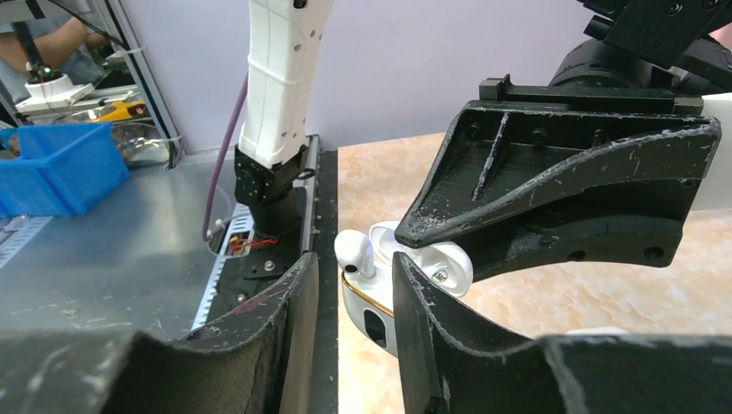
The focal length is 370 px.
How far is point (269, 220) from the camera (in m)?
0.511
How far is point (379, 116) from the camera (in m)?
0.786
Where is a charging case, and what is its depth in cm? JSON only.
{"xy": [440, 259], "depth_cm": 15.1}
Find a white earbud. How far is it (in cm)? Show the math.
Pixel: (354, 249)
Edge pixels: (351, 230), (356, 274)
Apparent span = √((356 - 351)² + (274 - 230)²) = 44 px
True span ≈ 1.8 cm
Distance = focal length · true span / apparent span = 370 · 1.8 / 44 = 15.1 cm
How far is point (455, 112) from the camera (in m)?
0.788
